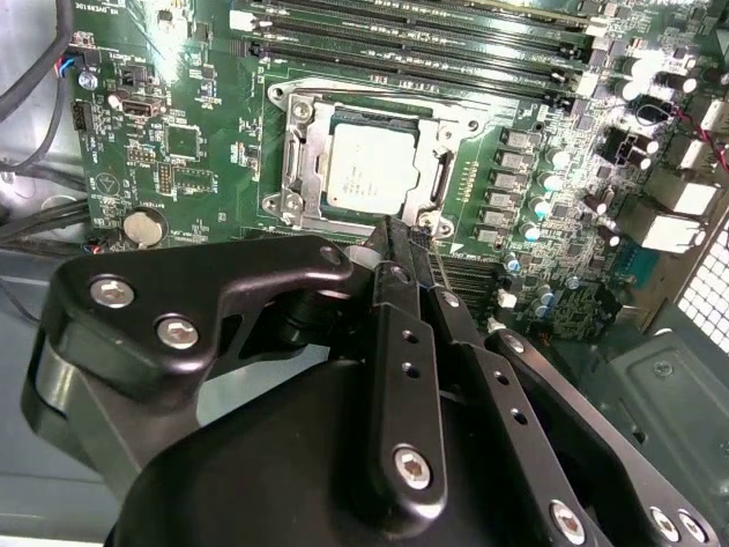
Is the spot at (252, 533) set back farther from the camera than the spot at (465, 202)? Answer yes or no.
no
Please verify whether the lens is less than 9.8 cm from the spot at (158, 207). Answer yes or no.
no
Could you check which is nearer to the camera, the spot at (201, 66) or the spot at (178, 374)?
spot at (178, 374)
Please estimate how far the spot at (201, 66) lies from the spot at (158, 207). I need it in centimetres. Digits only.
7.7
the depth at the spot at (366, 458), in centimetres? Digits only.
6.3
